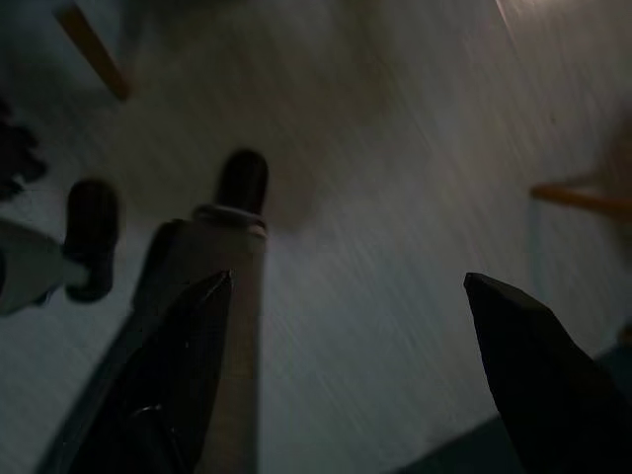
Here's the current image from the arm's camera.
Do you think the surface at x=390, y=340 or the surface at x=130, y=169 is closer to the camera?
surface at x=130, y=169
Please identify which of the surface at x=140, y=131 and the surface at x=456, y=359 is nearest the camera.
surface at x=140, y=131
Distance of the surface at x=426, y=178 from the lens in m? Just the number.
0.620
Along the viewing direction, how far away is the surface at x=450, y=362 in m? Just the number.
0.700
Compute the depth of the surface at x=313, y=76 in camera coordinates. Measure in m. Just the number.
0.573
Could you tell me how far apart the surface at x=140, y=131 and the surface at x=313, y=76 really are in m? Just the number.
0.258
